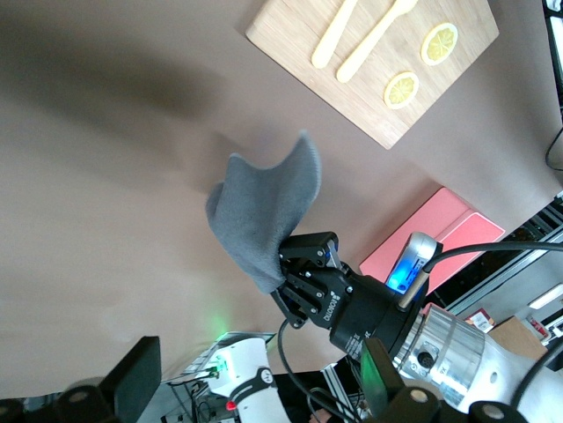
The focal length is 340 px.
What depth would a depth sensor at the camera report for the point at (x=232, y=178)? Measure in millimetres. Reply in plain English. Somewhere near 414 mm.
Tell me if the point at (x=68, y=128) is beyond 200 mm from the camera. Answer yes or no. yes
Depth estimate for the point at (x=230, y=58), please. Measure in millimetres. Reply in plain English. 411 mm.
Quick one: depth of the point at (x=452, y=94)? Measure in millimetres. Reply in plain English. About 602 mm from the camera.
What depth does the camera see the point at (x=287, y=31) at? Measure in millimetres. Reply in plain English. About 401 mm.
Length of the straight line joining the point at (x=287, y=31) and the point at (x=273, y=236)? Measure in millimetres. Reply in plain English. Somewhere around 242 mm.
